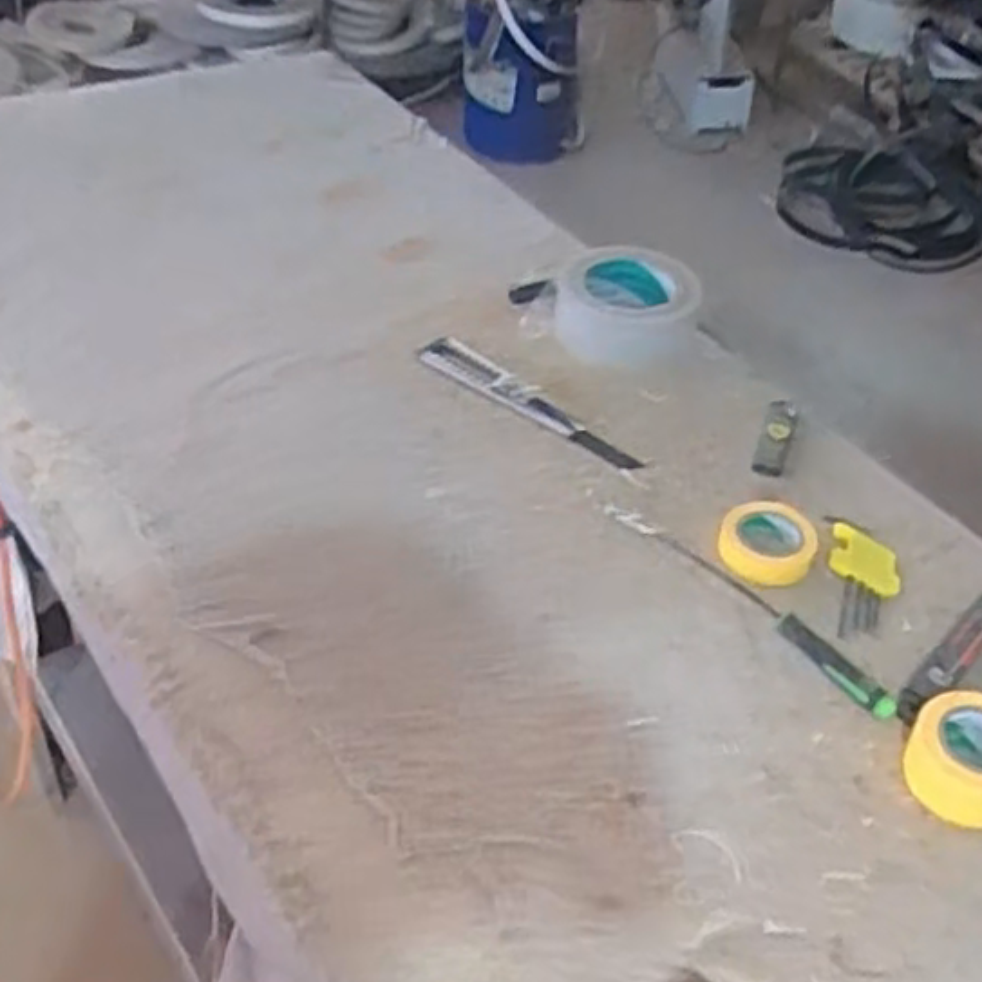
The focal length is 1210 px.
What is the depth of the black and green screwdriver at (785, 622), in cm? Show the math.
Edge pixels: (620, 508), (896, 714)
Actual size across the view: about 21.6 cm
Size in pixels = sqrt((896 - 620)^2 + (714 - 508)^2) = 344 px
Depth = focal length * actual size / size in pixels = 1210 * 21.6 / 344 = 76.0 cm
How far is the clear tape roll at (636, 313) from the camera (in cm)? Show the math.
Edge pixels: (553, 306), (700, 306)
Actual size across the view: about 12.0 cm
Size in pixels = 700 - 553 = 147 px
Depth = focal length * actual size / size in pixels = 1210 * 12.0 / 147 = 98.8 cm
